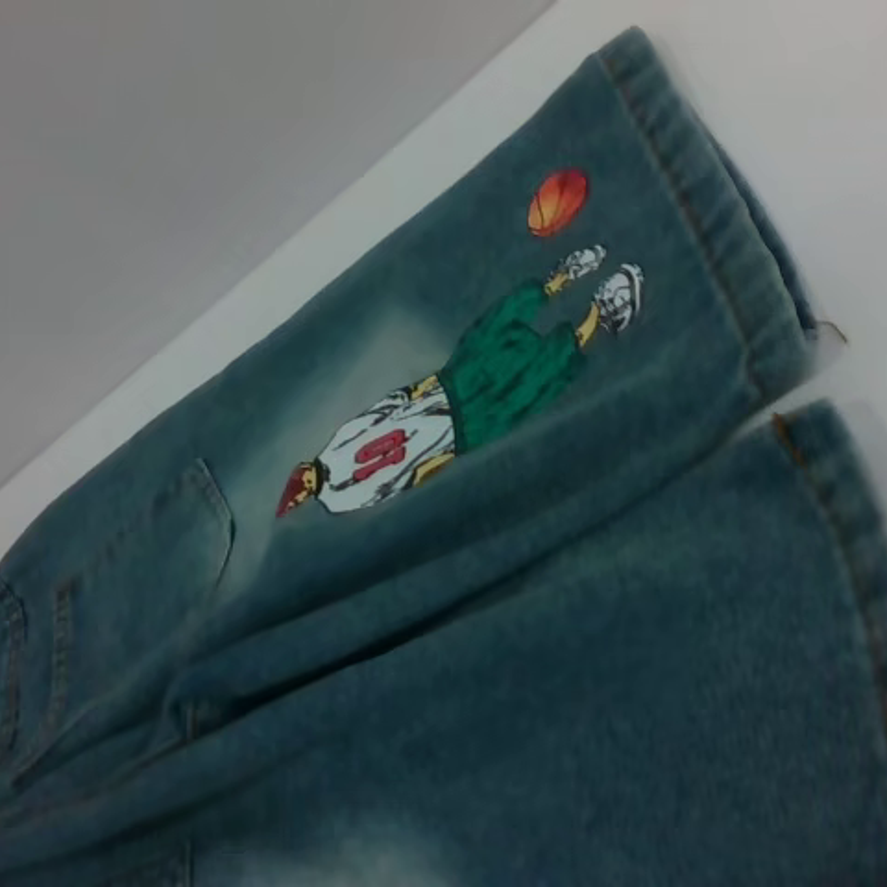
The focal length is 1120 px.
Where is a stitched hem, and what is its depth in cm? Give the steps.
Location: (751, 267)
Opposite edges: (684, 222), (749, 191)
Apparent span = √((749 - 684)² + (222 - 191)²) = 72 px
Physical span ≈ 2.1 cm
Distance from the camera = focal length × physical span / apparent span = 1120 × 2.1 / 72 = 32.7 cm
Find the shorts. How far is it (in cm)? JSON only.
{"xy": [619, 651], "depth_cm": 30.3}
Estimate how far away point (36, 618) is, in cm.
58.4
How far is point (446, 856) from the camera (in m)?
0.32
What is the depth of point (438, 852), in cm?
32.4
